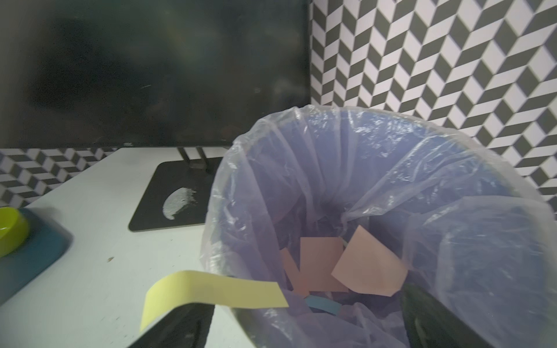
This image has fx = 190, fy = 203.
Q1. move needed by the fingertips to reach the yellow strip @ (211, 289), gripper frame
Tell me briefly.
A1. Approximately 0.041 m left, 0.006 m up and 0.003 m back.

